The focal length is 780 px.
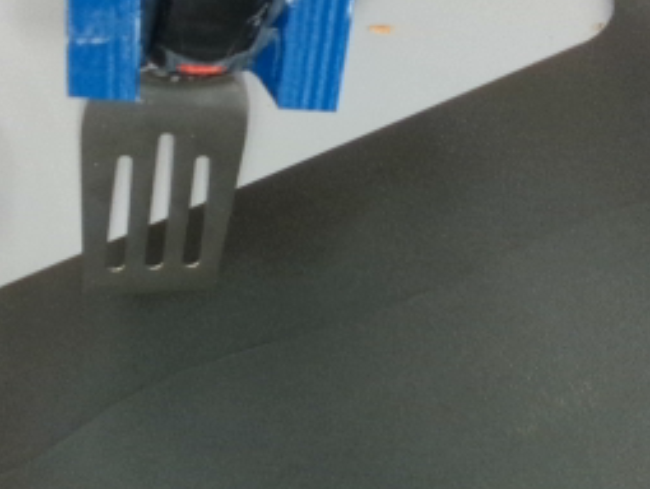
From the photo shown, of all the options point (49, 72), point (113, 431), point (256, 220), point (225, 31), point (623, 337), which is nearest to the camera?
point (225, 31)

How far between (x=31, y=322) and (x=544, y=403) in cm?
28.5

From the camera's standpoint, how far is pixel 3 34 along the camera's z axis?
0.580ft

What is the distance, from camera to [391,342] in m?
0.364

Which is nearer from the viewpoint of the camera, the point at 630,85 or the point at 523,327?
the point at 523,327

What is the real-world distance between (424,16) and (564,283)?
7.44 inches

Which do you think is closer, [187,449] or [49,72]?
[49,72]

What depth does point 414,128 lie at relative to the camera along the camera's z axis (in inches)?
17.35

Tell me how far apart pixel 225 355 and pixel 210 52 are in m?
0.253

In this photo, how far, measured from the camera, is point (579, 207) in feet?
1.230

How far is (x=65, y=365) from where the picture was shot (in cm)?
41.7

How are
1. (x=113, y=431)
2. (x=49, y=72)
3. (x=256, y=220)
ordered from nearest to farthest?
(x=49, y=72), (x=113, y=431), (x=256, y=220)

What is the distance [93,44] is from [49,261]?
0.115 metres

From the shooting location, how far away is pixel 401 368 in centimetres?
35.3

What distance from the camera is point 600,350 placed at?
0.327 m

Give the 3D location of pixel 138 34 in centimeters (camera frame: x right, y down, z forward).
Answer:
(-3.2, -3.6, 13.4)

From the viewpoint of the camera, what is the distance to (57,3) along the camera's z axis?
0.571 ft

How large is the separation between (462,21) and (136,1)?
0.100 meters

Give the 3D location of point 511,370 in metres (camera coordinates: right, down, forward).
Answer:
(0.080, 0.054, 0.335)

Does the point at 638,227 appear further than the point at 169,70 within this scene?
Yes

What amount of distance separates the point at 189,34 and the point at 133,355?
286 millimetres

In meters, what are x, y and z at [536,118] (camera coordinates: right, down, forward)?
(0.113, -0.067, 0.418)

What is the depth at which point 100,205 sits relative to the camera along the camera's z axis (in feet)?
0.718
